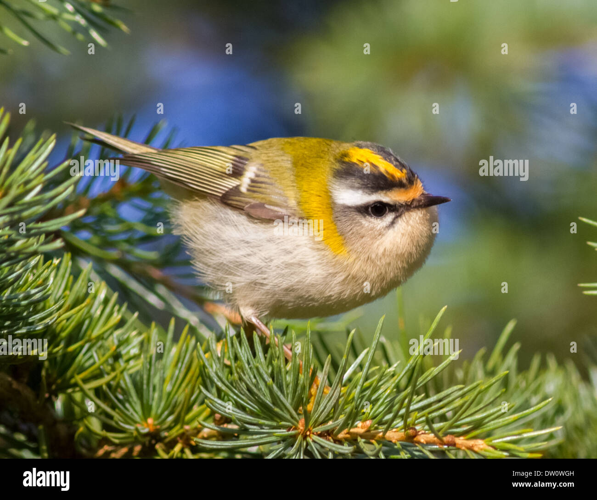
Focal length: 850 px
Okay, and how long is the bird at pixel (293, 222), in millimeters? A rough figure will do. That's around 82 mm.
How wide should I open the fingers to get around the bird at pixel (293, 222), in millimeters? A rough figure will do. My estimate is 47 mm.
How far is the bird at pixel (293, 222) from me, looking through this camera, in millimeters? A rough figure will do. 182 mm from the camera.
